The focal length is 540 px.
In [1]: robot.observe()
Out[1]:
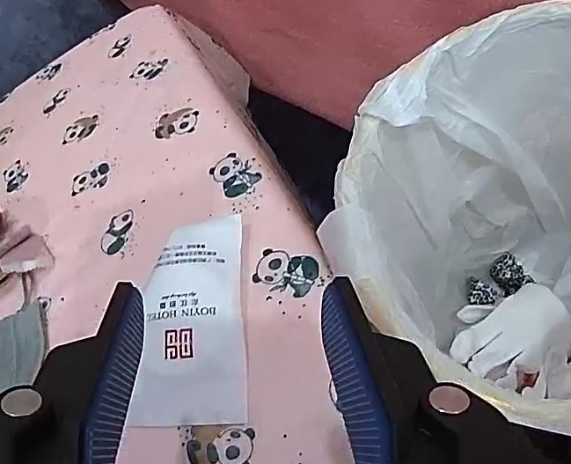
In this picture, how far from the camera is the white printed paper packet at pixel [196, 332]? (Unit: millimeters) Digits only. 271
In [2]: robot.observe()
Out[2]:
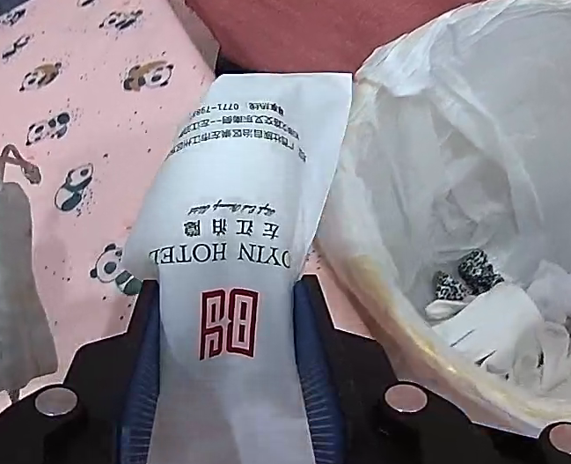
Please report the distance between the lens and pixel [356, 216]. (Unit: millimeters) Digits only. 223
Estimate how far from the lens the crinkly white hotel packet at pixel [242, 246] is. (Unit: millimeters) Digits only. 110
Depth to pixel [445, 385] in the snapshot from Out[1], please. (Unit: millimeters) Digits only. 88
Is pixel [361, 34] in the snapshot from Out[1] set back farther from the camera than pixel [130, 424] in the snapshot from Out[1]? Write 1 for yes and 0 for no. 1
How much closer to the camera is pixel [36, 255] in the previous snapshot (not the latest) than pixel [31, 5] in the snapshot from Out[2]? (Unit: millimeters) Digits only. 107
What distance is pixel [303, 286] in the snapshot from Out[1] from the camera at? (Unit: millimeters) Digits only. 267
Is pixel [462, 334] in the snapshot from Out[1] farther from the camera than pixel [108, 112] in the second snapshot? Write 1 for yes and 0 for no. 1
